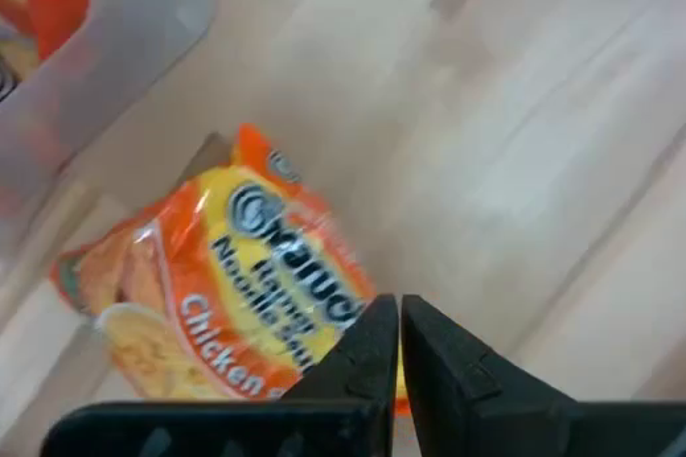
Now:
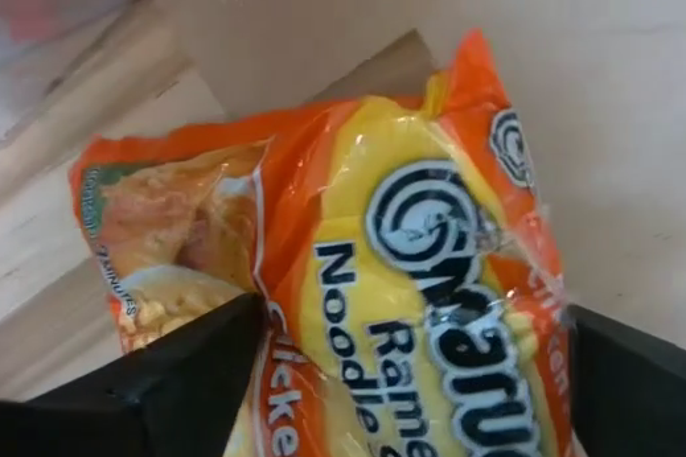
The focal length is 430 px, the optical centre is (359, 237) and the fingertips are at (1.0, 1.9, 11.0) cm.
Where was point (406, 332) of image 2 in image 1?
[267, 263]
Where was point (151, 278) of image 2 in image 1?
[116, 315]
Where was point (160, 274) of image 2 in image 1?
[115, 310]
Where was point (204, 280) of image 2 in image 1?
[139, 309]
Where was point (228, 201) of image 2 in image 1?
[141, 241]
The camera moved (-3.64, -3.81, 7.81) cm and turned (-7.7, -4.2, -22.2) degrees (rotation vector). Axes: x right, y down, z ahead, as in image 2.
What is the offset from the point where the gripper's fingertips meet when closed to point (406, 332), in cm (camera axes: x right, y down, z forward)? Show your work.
Same point in image 1: (267, 263)
Lens distortion: small
With the camera's turn undone = (267, 263) rotated by (7.7, 4.2, 22.2) degrees = (306, 176)
Shift in y = 176 − 332 = -156 px
Pixels from centre = 176 − 237 = -61 px
Depth = (focal length × move down − pixels from centre × move ahead) / shift = (430 × (-3.81) − (-61) × 7.81) / (-156) = (-1638.3 − (-476.41)) / (-156) = -1161.89 / (-156) = 7.4 cm
Right of the camera = (x − centre x) × depth / focal length = (406 − 359) × 7.4 / 430 = 0.8 cm
Down from the camera = (y − centre y) × depth / focal length = (332 − 237) × 7.4 / 430 = 1.6 cm
Offset = (right, down, depth) − fingertips = (0.8, 1.6, 7.4) − (1.0, 1.9, 11.0) = (-0.2, -0.3, -3.6) cm
Between the fingers? maybe
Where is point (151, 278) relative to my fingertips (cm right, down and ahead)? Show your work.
Same point in image 1: (116, 315)
Lens distortion: small
With the camera's turn undone = (116, 315) rotated by (7.7, 4.2, 22.2) degrees = (156, 169)
Shift in y = 169 − 278 = -109 px
Pixels from centre = 169 − 237 = -68 px
Depth = (focal length × move down − pixels from centre × move ahead) / shift = (430 × (-3.81) − (-68) × 7.81) / (-109) = (-1638.3 − (-531.08)) / (-109) = -1107.22 / (-109) = 10.2 cm
Right of the camera = (x − centre x) × depth / focal length = (151 − 359) × 10.2 / 430 = -4.9 cm
Down from the camera = (y − centre y) × depth / focal length = (278 − 237) × 10.2 / 430 = 1.0 cm
Offset = (right, down, depth) − fingertips = (-4.9, 1.0, 10.2) − (1.0, 1.9, 11.0) = (-5.9, -0.9, -0.8) cm
Between the fingers? no
